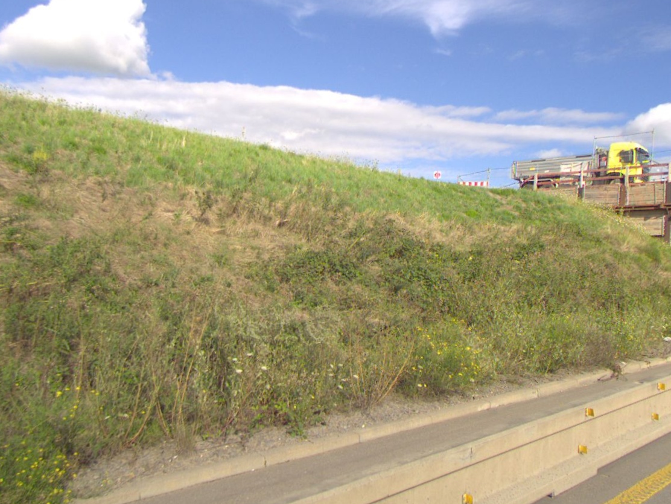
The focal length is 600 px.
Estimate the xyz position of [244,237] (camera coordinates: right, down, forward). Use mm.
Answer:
(-2143, -324, 13790)

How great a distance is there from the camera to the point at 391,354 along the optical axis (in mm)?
7685

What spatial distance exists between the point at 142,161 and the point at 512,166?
3358 cm

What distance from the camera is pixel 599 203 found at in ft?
124

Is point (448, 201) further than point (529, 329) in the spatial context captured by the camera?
Yes

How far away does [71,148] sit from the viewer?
14.6 m

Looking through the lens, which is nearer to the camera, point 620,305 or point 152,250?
point 152,250

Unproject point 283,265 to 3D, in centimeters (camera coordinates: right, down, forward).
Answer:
(-107, 27, 1229)

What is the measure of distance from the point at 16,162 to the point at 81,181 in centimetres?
138

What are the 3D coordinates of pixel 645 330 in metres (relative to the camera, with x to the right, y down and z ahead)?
(5.50, 1.34, 11.05)

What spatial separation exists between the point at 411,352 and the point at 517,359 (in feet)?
6.06

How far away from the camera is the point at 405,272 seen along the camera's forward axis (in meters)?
11.8

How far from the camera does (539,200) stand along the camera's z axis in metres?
31.6

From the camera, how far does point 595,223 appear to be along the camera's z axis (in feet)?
99.2

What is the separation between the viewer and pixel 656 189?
35983mm

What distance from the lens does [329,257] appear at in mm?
12526

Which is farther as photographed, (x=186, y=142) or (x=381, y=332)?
(x=186, y=142)

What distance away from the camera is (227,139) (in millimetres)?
21355

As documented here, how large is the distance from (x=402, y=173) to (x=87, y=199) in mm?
18611

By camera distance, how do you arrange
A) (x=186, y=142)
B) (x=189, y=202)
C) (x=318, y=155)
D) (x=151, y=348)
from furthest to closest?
(x=318, y=155)
(x=186, y=142)
(x=189, y=202)
(x=151, y=348)

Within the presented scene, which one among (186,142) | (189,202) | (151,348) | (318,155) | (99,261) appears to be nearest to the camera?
(151,348)

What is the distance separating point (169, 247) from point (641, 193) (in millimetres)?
32819

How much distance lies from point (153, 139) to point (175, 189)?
4.13 metres
